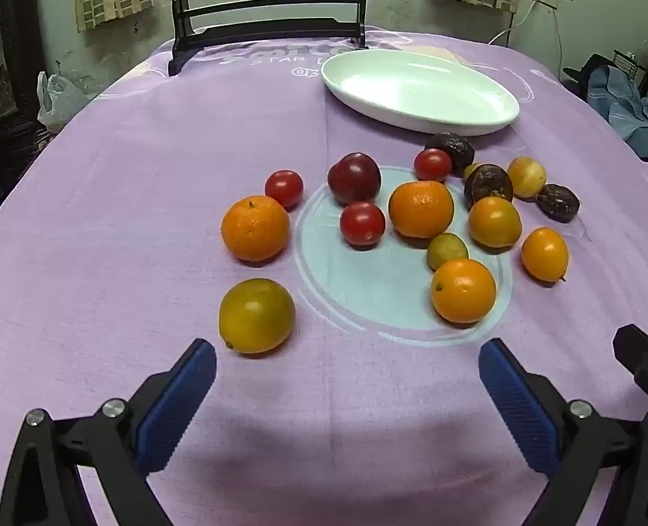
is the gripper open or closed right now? the gripper is open, with its two jaws spread wide apart.
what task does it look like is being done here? it looks like the gripper is about to pick up the fruits, maybe to sort them or put them in the empty dish.
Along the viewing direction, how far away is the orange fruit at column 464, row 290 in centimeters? Its depth is about 15.7 cm.
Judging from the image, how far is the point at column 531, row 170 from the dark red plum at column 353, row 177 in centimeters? Straight line: 15.9 cm.
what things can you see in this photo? there's a bunch of small round fruits in orange, red, yellow-green and dark brown, an oval white dish, a black stand, a purple tablecloth and two gripper jaws with blue pads.
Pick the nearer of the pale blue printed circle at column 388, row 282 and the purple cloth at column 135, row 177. The pale blue printed circle is in front.
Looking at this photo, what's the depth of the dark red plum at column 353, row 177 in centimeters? Roughly 21.5 cm.
